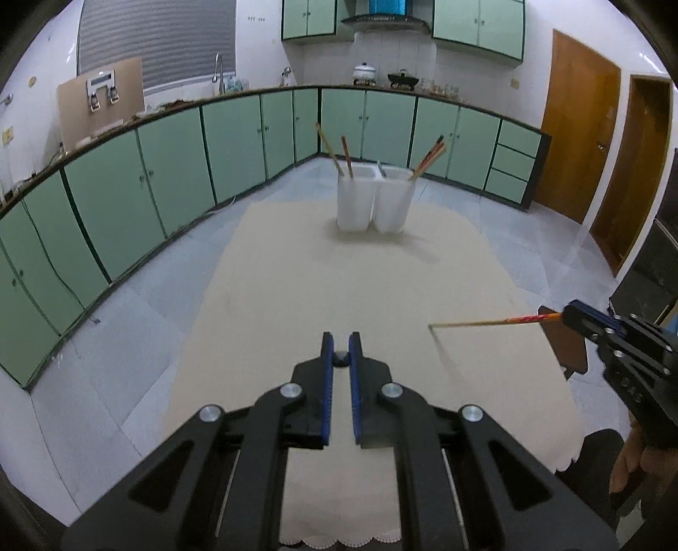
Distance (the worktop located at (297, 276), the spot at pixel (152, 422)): 78.0 cm
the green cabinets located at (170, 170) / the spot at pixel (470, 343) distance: 155.7 cm
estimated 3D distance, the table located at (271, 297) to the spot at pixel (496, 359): 35.0 cm
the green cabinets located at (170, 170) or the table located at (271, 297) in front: the table
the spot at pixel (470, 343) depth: 33.8 cm
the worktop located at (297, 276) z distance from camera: 42.9 cm
